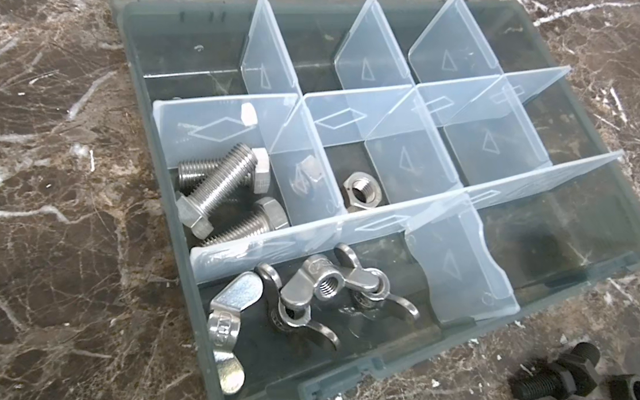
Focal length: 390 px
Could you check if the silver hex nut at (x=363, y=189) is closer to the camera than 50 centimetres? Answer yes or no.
yes
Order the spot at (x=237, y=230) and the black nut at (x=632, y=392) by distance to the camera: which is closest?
the spot at (x=237, y=230)
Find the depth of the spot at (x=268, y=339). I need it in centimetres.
19.8 centimetres
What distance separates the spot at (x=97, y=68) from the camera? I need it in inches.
8.7 inches
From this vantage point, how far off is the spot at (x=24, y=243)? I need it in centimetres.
16.8 centimetres
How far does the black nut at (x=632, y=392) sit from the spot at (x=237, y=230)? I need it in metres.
0.283 metres
